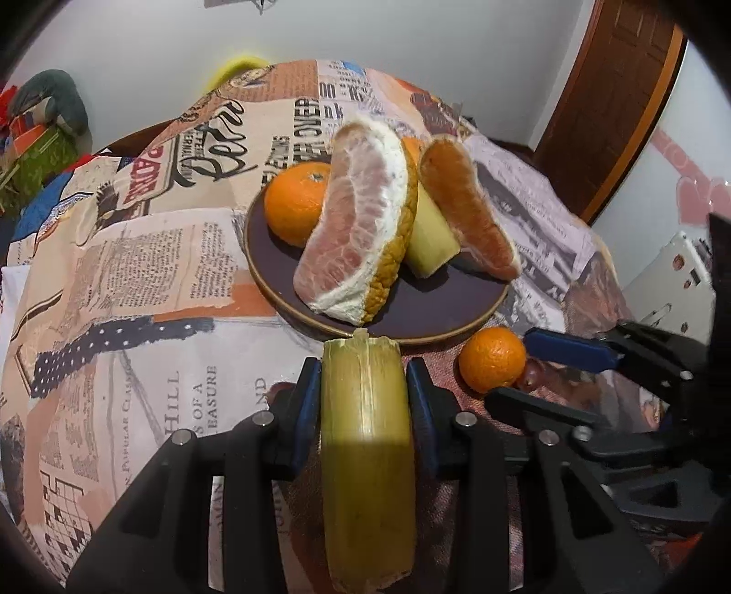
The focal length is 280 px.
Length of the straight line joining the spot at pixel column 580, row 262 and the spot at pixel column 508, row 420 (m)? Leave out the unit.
0.256
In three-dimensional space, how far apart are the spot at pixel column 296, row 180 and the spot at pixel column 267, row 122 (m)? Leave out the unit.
0.294
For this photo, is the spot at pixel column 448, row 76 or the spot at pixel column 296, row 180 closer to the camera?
spot at pixel column 296, row 180
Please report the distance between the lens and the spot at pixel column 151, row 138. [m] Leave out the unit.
0.541
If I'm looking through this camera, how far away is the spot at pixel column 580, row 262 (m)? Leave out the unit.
0.256
